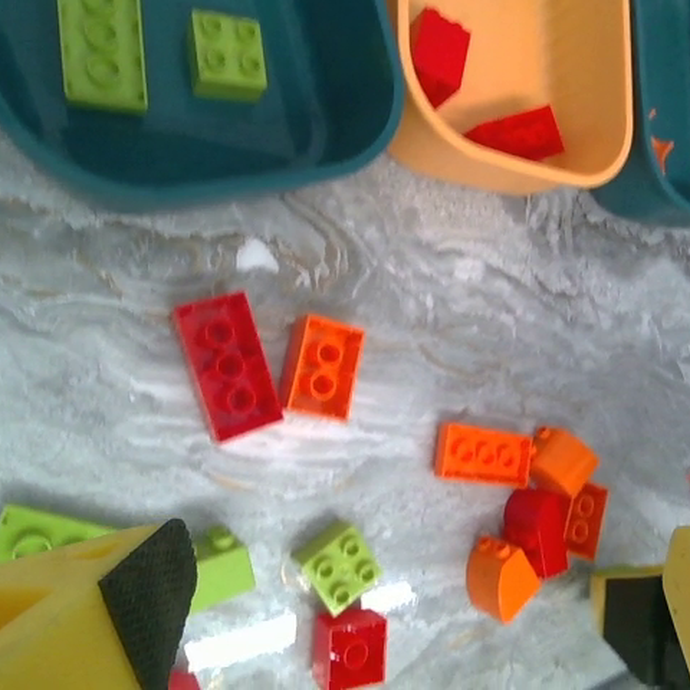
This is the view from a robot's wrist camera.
Q1. After a 0.3 m push forward along its pointing axis, is the end effector still shy of the orange tub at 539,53? Return JSON.
A1. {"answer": true}

Q2. For the orange tub, give the up-or-down offset from the gripper's boresight in the wrist image. In m, please. Return JSON. Count up as positive.
A2. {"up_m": 0.087}

Q3. How far is the orange tub displaced sideways from the gripper fingers? In m, please. Return JSON. Positive means right.
A3. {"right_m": 0.080}

Q4. How far left/right must the TCP travel to sit in line with the lime brick at 101,39? In m, please. Return JSON. Count right as positive.
A4. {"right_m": -0.141}

Q5. Tell me the gap between the fingertips and the untouched red lego at 216,327. In m, please. Return JSON.
A5. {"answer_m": 0.191}

